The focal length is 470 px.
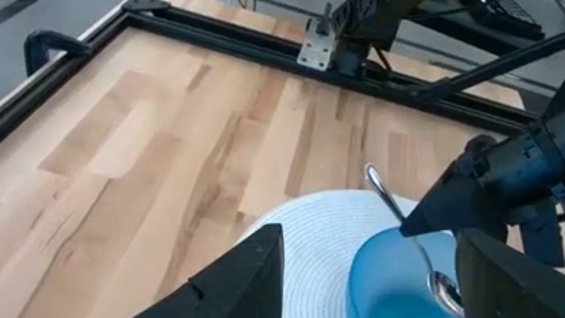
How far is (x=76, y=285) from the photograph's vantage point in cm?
43.6

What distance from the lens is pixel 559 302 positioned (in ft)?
0.215

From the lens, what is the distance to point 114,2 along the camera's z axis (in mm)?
2518

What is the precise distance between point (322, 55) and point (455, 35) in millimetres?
384

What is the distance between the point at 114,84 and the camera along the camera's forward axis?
2.178 ft

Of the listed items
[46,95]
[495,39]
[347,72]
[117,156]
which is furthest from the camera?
[495,39]

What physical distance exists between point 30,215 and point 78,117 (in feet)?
0.518

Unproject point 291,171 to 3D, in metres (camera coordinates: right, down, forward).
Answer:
(0.013, 0.017, 0.600)

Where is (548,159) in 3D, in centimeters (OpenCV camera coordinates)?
(19.9, 0.0, 32.8)

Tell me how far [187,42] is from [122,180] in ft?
1.067

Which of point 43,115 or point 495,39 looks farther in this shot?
point 495,39

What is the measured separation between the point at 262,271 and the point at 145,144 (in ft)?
1.747

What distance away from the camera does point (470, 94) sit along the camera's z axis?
0.805 m

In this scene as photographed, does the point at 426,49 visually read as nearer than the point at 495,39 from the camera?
No

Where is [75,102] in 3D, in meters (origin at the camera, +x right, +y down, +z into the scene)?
(-0.260, -0.071, 0.620)

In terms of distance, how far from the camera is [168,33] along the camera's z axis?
0.782 m

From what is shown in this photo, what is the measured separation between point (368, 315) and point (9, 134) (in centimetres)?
44.6

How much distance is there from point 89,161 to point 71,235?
0.105m

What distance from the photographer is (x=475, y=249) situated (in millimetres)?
90

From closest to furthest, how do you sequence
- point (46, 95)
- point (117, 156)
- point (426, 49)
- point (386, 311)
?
point (386, 311), point (117, 156), point (46, 95), point (426, 49)

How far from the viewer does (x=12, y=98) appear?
58.3cm

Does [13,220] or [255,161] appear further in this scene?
[255,161]

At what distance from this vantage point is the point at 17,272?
0.437 meters
